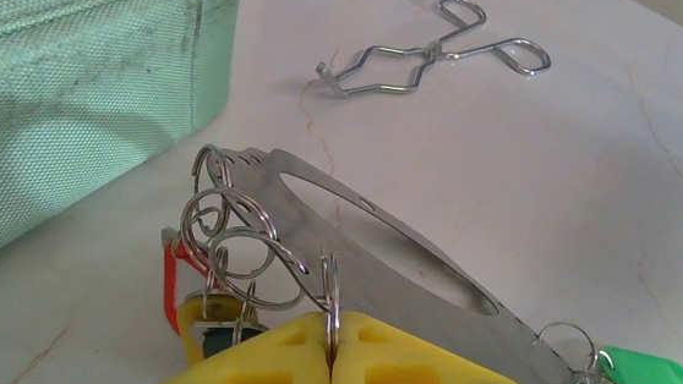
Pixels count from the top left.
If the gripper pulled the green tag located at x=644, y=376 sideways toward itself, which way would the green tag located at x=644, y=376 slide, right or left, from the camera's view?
Left.
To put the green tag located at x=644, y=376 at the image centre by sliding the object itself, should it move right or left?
Left.
